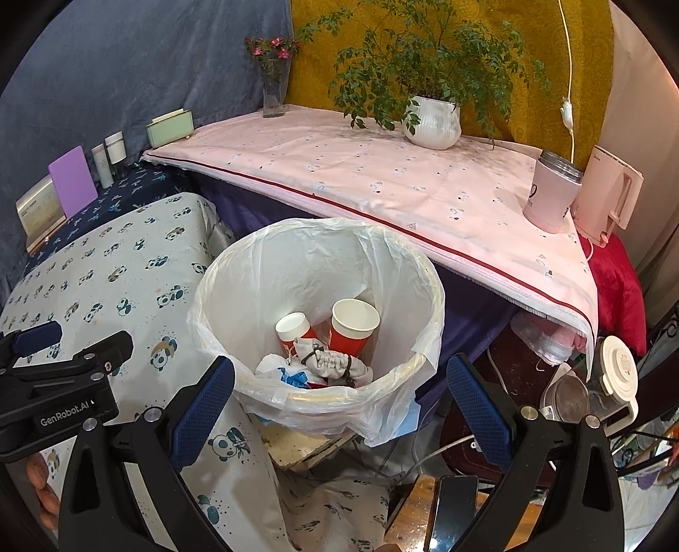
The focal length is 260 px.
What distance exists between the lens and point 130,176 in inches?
29.11

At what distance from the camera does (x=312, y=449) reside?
363 mm

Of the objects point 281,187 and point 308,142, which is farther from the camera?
point 308,142

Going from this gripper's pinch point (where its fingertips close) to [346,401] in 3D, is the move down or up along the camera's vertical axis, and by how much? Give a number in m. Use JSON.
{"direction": "down", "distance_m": 0.044}

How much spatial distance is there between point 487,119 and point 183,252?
25.27 inches

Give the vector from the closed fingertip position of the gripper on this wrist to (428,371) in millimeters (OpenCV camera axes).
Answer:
(71, 35, 72)

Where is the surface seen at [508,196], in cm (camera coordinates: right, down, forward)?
(32.1, -17.1, 41.3)

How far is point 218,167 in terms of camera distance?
1.552 ft

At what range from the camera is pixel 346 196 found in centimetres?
34.6

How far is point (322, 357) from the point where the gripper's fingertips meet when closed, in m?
0.220

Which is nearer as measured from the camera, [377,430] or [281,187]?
[377,430]

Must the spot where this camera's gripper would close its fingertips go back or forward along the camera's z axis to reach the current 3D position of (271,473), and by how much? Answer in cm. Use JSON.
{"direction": "forward", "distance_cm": 5.1}

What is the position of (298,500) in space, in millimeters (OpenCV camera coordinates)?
(-79, 394, 358)

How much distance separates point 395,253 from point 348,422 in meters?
0.200

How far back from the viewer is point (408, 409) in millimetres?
254

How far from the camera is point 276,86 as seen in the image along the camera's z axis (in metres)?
0.872

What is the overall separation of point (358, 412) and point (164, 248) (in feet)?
1.131

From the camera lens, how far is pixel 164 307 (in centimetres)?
24.4

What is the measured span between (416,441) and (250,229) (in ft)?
2.989

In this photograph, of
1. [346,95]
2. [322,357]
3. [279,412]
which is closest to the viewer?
[279,412]

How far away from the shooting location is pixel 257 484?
0.150 metres

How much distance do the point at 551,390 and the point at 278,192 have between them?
2.205 ft

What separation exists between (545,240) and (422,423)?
2.264 ft

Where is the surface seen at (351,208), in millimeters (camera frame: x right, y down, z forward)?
(13, -103, 343)

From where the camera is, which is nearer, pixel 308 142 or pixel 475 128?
pixel 308 142

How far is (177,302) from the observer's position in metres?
0.250

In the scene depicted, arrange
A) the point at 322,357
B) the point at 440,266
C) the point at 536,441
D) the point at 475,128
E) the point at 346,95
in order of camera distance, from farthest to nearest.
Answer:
the point at 475,128, the point at 346,95, the point at 322,357, the point at 440,266, the point at 536,441
